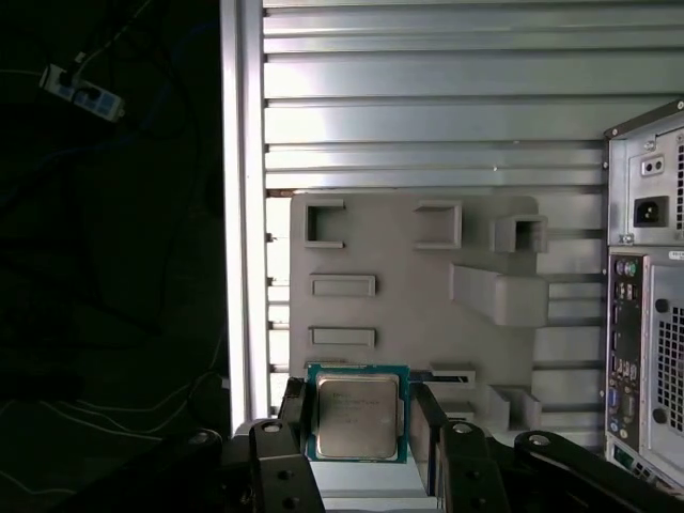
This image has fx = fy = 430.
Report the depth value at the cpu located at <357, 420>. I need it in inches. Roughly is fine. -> ~6 inches
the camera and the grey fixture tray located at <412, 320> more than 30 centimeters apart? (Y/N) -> Y
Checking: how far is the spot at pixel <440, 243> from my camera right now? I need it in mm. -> ~336 millimeters
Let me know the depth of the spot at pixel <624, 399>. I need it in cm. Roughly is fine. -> ~34 centimeters
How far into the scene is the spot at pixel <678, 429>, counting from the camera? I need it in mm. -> ~293 millimeters
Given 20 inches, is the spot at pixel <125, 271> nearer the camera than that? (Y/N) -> N
